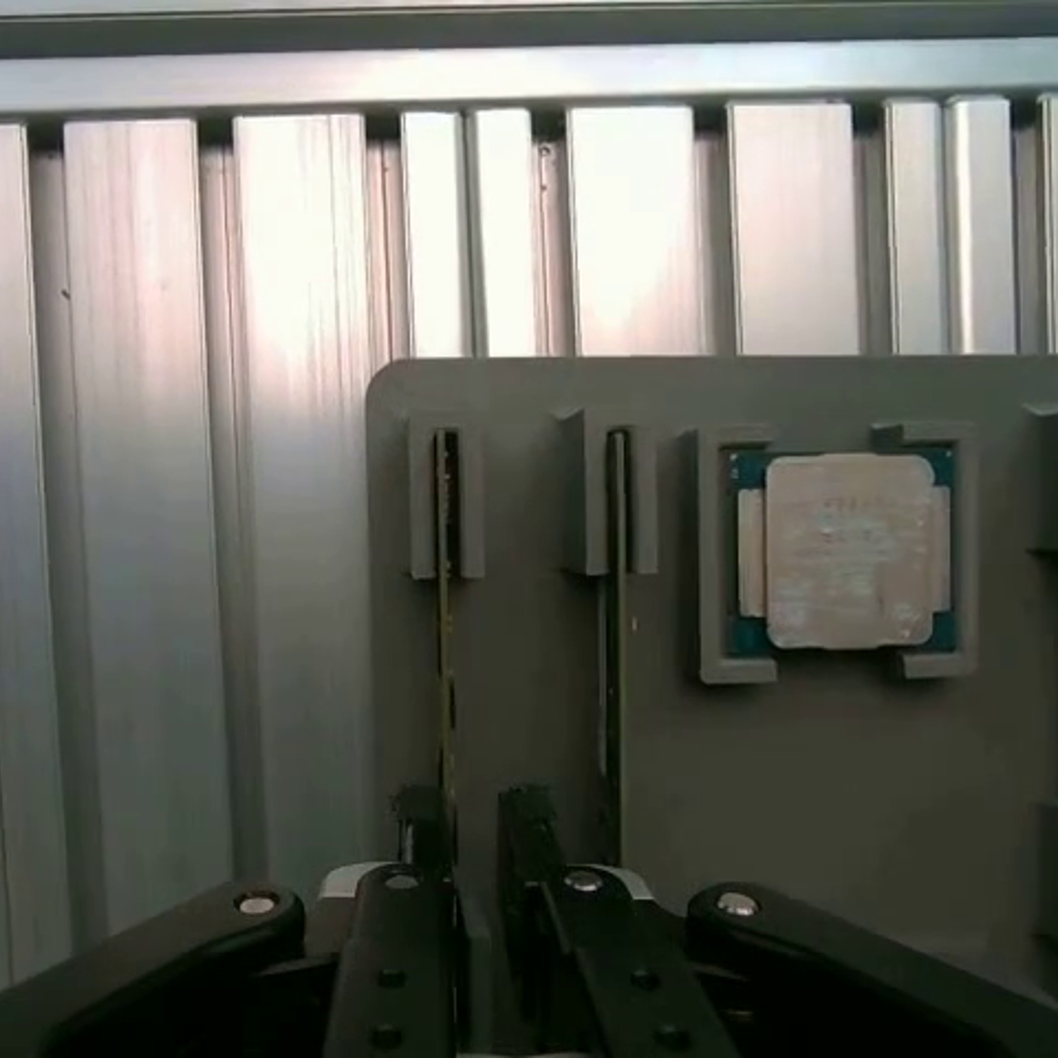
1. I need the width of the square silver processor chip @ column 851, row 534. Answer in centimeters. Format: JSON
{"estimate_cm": 4.1}
